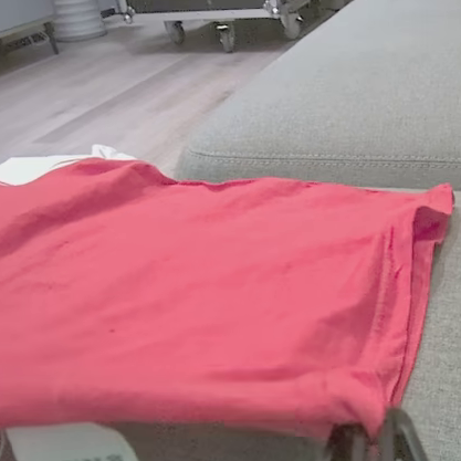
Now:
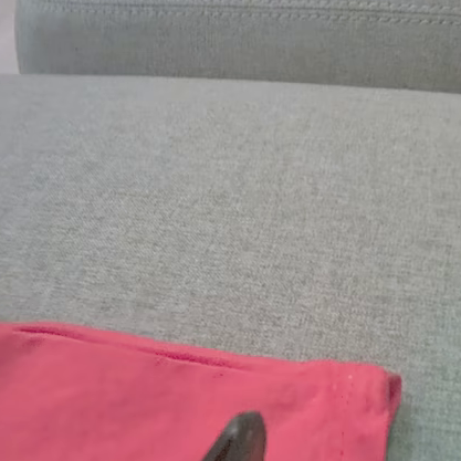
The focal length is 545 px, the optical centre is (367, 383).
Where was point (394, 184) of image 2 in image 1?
[458, 215]
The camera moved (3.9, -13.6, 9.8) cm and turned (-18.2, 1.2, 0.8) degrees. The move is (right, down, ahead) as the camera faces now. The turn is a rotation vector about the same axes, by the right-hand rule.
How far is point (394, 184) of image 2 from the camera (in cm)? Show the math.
In image 1: (458, 215)
Lens distortion: small
Corrected for the turn = (458, 215) rotated by (18.2, -1.2, -0.8) degrees = (457, -4)
Disparity in y = -4 - 184 = -188 px
Pixels from centre = -4 - 383 = -387 px
Depth = (focal length * move down - pixels from centre * move ahead) / disparity = (545 * (-13.6) - (-387) * 9.8) / (-188) = (-7412 - (-3792.6)) / (-188) = -3619.4 / (-188) = 19.3 cm
